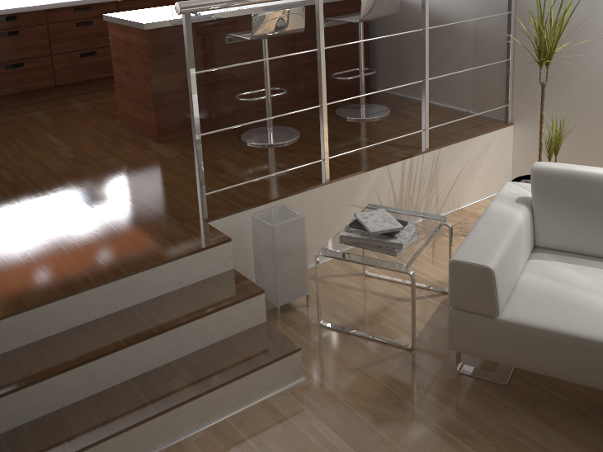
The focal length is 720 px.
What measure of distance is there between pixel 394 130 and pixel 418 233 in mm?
1455

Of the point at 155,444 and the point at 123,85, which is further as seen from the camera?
the point at 123,85

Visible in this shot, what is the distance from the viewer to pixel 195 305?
309 centimetres

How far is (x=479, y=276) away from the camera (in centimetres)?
274

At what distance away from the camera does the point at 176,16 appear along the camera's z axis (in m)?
4.48

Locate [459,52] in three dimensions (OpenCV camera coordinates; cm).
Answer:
(109, -118, 487)

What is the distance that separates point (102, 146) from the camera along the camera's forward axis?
15.2ft

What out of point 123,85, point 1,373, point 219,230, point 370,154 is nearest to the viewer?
point 1,373

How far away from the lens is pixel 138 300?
3.11 meters

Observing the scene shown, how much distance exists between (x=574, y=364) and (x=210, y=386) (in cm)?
131

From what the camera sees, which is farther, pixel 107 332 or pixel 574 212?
pixel 574 212

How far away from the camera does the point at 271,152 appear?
14.4ft

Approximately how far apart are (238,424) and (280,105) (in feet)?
9.03

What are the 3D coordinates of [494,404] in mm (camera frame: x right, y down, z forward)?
(731, 665, 2952)

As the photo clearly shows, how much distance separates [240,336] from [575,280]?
1.37m

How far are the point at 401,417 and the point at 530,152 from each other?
2395mm

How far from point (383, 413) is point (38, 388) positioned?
128 cm

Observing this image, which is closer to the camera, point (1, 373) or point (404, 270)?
point (1, 373)

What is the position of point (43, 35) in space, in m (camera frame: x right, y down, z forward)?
(-2.08, -1.52, 5.57)

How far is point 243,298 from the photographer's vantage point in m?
3.13

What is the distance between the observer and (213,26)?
15.1 ft

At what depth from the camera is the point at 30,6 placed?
17.7 feet

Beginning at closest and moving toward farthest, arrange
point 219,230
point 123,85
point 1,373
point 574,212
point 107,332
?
point 1,373 < point 107,332 < point 574,212 < point 219,230 < point 123,85
